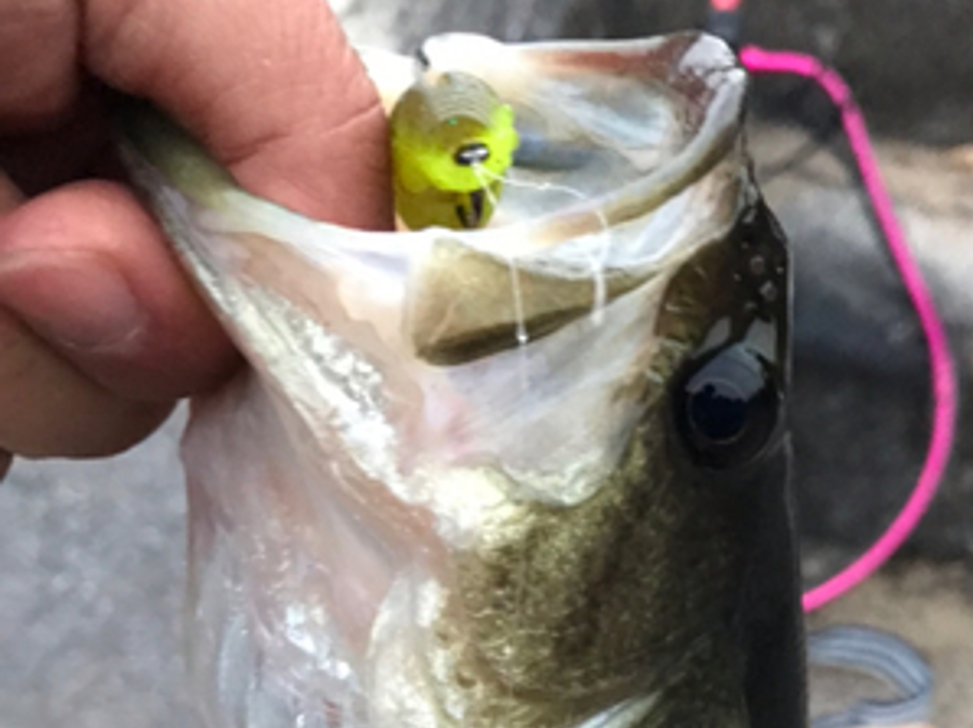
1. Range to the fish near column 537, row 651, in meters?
About 0.299 meters
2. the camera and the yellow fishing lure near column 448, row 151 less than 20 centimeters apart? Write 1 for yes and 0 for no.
0
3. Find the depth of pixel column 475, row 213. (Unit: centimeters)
About 28.5 centimeters
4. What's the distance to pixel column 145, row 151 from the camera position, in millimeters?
About 297 millimeters
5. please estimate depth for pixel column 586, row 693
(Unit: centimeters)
About 30.6 centimeters
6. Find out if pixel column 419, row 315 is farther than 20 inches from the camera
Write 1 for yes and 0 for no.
0
